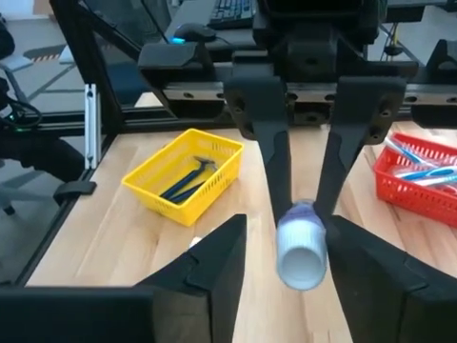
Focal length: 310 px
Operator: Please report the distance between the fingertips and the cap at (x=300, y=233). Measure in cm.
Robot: 1.0 centimeters.
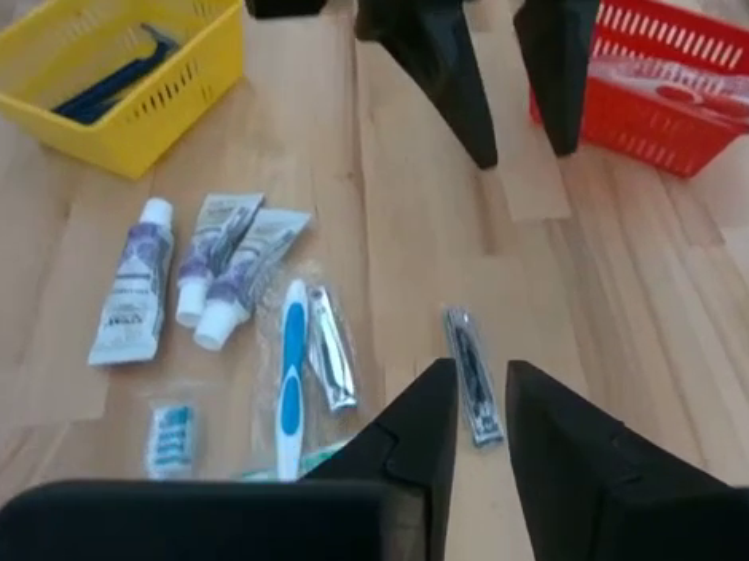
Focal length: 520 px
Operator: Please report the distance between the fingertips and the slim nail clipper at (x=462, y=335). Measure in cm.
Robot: 17.9 centimeters.
